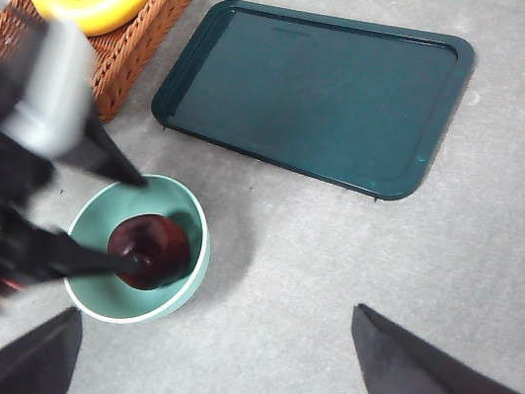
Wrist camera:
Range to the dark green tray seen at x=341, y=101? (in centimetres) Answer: 39.5 centimetres
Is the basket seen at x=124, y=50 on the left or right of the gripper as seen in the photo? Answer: Left
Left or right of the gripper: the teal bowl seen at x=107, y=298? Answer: Left
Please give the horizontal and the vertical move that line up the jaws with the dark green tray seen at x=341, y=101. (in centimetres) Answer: 11.0 centimetres right, 2.2 centimetres up
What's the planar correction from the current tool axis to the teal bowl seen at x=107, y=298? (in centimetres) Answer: 8.6 centimetres left, 11.5 centimetres down
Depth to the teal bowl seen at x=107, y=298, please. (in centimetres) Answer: 34.5 centimetres
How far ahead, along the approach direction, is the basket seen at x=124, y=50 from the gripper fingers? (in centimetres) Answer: 34.4 centimetres
